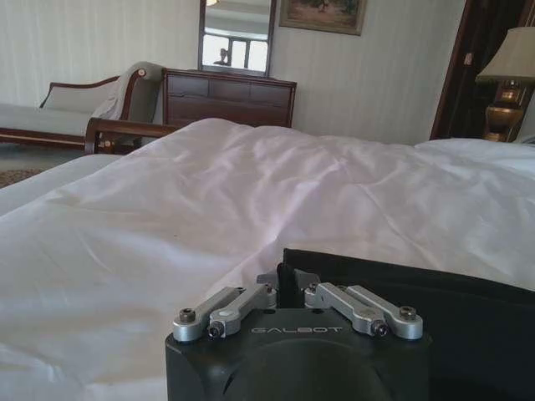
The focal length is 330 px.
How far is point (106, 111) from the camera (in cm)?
270.8
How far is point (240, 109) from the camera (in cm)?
290.2
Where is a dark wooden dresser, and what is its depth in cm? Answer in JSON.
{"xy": [196, 95], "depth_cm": 285.1}
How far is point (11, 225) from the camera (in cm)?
28.5
